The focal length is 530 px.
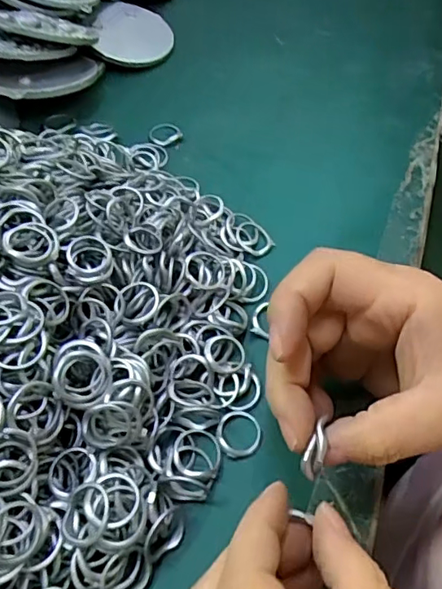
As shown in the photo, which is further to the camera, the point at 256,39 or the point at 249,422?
the point at 256,39

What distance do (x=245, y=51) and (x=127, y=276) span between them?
0.859 feet

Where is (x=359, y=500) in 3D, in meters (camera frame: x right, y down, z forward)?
(0.060, 0.089, 0.232)

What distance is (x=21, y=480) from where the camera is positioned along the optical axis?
20.8cm

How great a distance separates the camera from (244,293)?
283mm

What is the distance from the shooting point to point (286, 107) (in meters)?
0.39

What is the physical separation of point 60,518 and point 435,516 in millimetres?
177

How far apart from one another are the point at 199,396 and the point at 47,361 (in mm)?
71

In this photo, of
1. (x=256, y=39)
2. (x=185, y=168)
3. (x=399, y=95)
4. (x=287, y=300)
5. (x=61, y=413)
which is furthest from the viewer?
(x=256, y=39)

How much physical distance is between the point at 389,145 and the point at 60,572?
31.2cm

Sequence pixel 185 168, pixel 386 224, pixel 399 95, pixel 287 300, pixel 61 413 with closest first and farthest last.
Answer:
pixel 287 300, pixel 61 413, pixel 386 224, pixel 185 168, pixel 399 95

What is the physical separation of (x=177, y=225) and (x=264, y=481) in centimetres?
13.9

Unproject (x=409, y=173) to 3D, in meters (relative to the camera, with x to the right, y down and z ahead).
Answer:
(0.122, -0.078, 0.333)

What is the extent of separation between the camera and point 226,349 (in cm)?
26.6

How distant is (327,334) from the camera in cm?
20.7

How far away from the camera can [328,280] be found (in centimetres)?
19.1

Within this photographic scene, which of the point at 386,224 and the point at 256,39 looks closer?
the point at 386,224

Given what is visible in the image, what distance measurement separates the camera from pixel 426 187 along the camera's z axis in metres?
0.33

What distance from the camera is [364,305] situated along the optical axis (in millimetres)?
193

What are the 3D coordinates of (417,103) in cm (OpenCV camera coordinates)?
(14.5, -14.1, 37.5)

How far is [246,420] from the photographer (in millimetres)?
253

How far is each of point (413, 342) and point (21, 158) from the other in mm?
220

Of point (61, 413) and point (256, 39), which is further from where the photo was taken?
point (256, 39)
